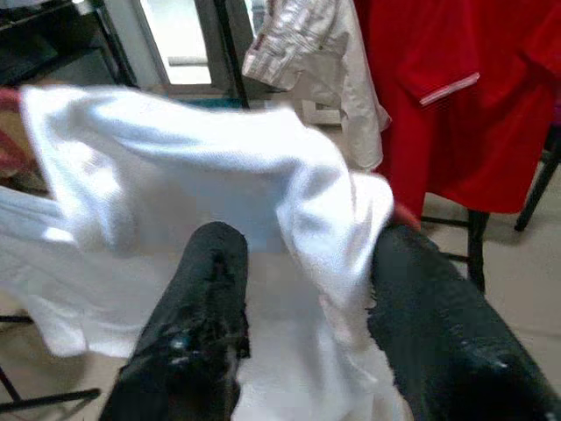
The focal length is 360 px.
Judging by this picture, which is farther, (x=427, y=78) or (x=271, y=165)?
(x=427, y=78)

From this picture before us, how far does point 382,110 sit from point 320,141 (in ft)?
2.348

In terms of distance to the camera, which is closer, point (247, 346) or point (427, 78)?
point (247, 346)

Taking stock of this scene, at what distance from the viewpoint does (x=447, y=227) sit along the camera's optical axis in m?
1.060

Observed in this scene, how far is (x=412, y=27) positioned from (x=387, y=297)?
0.678 metres

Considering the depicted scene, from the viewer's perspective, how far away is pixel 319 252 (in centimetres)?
8.4

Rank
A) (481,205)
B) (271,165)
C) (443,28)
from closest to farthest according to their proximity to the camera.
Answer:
(271,165) < (443,28) < (481,205)

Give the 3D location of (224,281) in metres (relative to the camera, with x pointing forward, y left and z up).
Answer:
(0.069, 0.011, -0.015)

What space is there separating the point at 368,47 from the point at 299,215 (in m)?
0.762

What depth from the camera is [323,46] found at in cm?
66.8

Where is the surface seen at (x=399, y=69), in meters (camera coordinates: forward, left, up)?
(0.680, -0.228, 0.268)

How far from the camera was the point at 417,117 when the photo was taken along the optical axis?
71.2cm

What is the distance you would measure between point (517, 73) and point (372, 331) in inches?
28.32

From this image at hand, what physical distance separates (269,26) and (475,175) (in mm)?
561

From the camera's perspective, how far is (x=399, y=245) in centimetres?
7.6

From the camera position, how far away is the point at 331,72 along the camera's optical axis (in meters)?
0.716

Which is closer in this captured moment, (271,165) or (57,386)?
(271,165)

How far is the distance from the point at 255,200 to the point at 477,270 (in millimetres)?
959

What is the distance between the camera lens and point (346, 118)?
30.01 inches

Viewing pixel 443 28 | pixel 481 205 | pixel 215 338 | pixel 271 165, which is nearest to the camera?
pixel 215 338

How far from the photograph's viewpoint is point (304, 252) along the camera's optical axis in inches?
3.41

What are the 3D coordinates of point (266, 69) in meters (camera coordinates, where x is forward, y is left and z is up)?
(0.756, 0.034, 0.298)

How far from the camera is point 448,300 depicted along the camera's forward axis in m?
0.062
